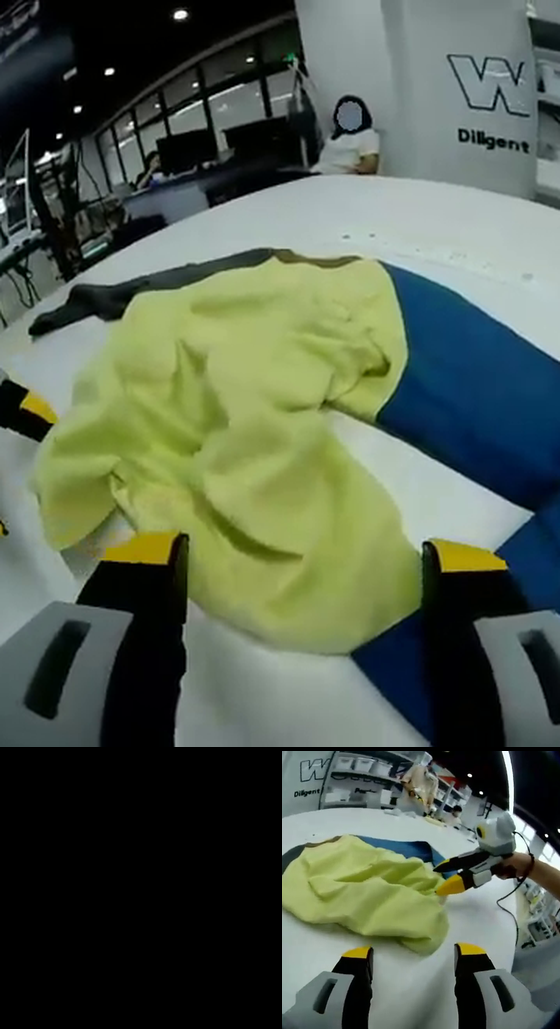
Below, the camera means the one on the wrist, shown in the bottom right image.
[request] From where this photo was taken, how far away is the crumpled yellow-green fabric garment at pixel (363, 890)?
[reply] 12.0 cm
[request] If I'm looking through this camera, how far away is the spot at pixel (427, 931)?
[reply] 13.3 cm
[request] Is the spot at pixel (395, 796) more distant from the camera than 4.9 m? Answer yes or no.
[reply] no
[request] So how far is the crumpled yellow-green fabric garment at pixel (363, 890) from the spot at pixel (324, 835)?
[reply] 31.7 cm
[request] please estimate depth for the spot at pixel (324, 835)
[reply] 26.1 cm
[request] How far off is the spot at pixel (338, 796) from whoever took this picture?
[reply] 114.1 cm
